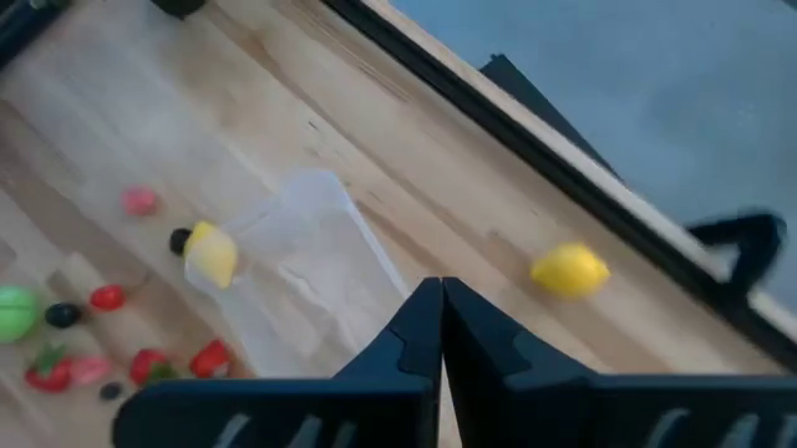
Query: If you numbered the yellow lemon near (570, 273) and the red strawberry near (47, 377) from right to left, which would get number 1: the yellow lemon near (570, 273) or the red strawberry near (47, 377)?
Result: the yellow lemon
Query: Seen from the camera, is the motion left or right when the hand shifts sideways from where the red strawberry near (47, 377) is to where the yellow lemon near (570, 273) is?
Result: right
